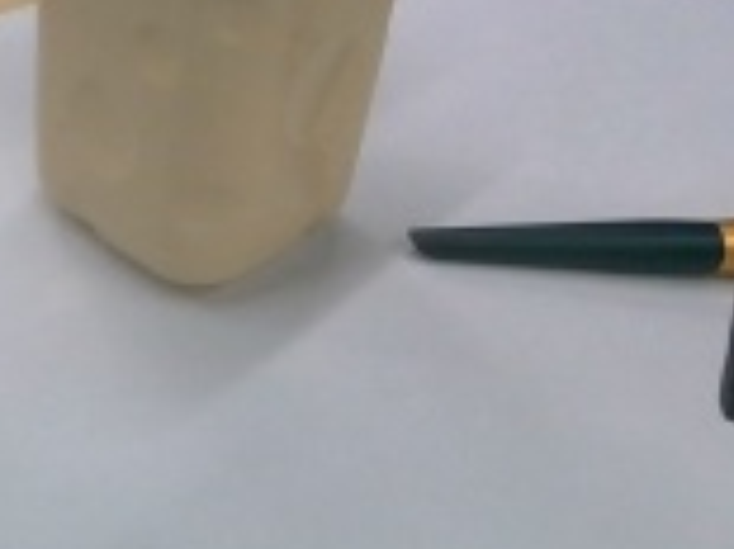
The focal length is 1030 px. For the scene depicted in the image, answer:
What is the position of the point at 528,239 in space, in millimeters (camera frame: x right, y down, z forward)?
(48, -12, 339)

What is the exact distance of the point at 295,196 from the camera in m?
0.298

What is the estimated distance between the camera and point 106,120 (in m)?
0.268

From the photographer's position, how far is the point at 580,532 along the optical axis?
266 millimetres

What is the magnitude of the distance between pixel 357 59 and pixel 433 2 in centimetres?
22.2

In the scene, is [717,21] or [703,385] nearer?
[703,385]

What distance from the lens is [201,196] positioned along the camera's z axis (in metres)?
0.269

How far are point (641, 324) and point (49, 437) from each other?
0.181m

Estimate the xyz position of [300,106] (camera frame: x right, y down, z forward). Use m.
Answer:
(-0.018, -0.044, 0.271)

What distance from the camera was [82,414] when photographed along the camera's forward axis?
0.254 meters

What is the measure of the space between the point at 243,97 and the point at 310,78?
0.90 inches

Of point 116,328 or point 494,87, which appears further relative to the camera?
point 494,87

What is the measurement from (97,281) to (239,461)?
2.88 inches

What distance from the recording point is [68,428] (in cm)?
25.0

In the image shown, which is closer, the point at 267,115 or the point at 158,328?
the point at 267,115

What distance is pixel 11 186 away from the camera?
317 millimetres

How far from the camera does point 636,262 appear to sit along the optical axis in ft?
1.138

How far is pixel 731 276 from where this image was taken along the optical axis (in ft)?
1.189

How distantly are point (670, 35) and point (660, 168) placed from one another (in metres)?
0.128

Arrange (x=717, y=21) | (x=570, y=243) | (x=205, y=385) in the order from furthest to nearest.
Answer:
(x=717, y=21) > (x=570, y=243) > (x=205, y=385)

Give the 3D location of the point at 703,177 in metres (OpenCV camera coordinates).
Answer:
(0.121, -0.037, 0.412)

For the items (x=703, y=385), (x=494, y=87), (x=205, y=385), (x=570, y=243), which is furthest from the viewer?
(x=494, y=87)

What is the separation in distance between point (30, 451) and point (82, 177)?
84 mm
